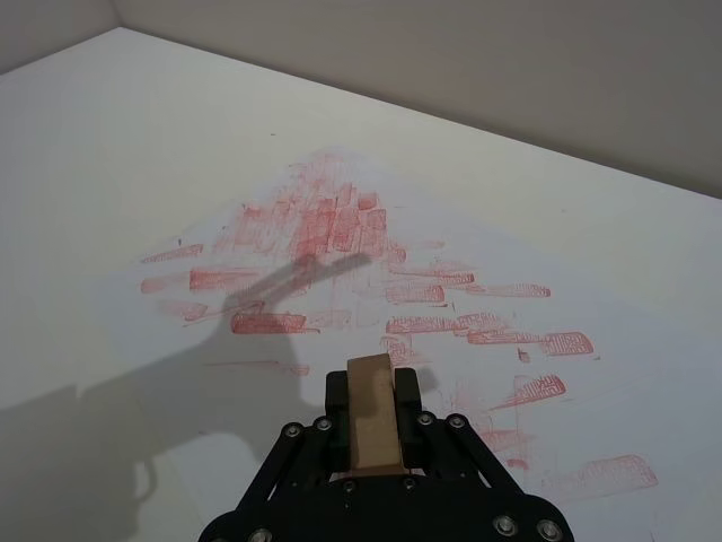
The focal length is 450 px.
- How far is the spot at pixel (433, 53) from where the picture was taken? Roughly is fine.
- 0.35 m
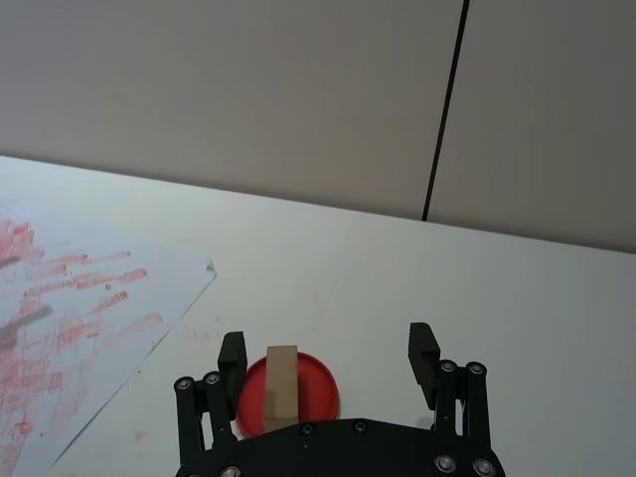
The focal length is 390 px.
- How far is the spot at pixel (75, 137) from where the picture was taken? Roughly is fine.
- 0.49 m
